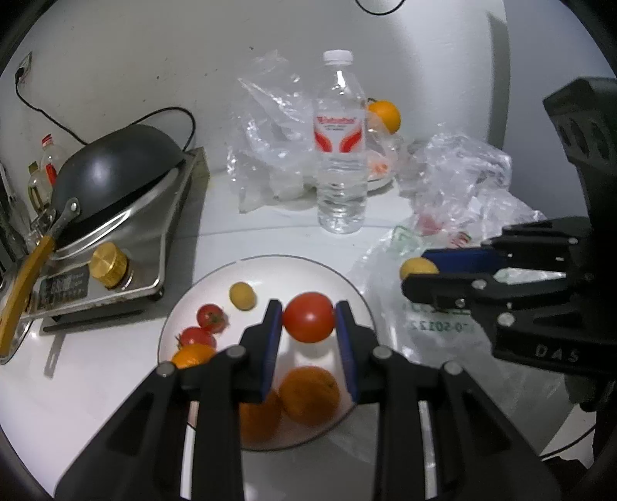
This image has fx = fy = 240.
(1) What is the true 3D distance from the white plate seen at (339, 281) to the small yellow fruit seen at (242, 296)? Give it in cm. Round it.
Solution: 9 cm
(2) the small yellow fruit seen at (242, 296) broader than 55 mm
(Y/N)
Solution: N
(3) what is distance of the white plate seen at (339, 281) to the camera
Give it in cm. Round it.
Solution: 20 cm
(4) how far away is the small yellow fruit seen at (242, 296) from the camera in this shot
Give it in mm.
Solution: 206 mm
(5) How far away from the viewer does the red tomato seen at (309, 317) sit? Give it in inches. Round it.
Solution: 4 in
